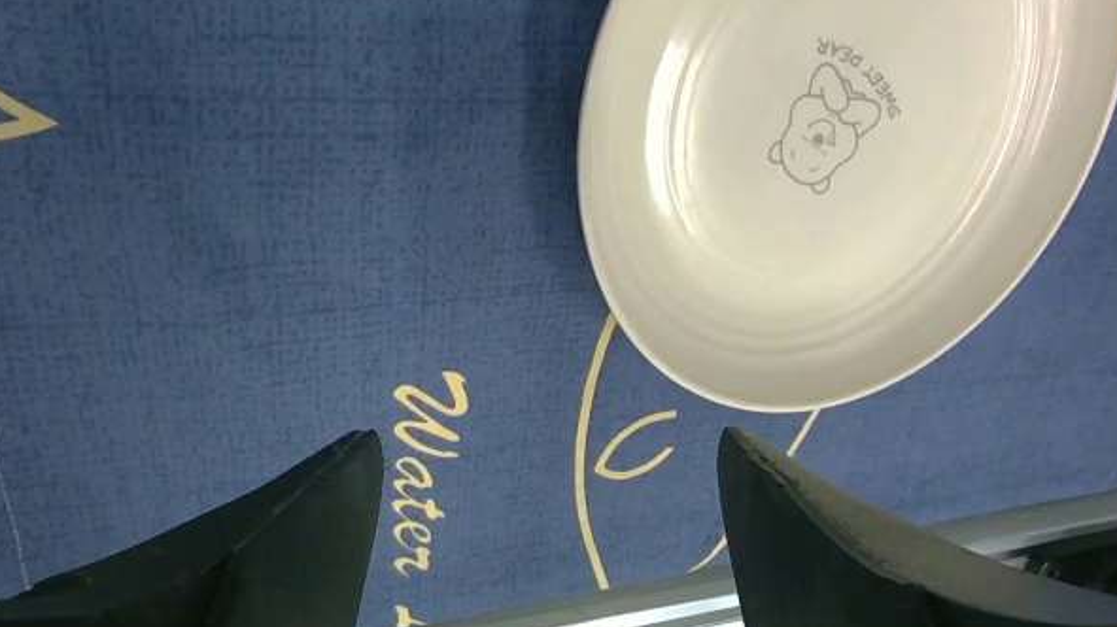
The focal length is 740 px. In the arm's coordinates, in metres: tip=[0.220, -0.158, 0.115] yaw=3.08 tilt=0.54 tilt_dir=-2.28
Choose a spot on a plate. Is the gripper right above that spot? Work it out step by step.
Plate: pixel (794, 210)
Spot straight below the gripper: (445, 285)
Error right in the image ≈ 0.123 m
Error up in the image ≈ 0.014 m
Image right, in the arm's axes = (cos(yaw), sin(yaw)) = (cos(3.08), sin(3.08)) = (-0.998, 0.062)
Image up, in the arm's axes = (-sin(yaw), cos(yaw)) = (-0.062, -0.998)
Move = error right × image right + error up × image up = 0.123 × (-0.998, 0.062) + 0.014 × (-0.062, -0.998) = (-0.124, -0.006) m
Target = tip + move = (0.220, -0.158) + (-0.124, -0.006) = (0.096, -0.164) m
Length of the move = √((-0.124)² + (-0.006)²) = 0.124 m
Lined up (within 0.02 m)? 0.124 ≥ 0.02, so no
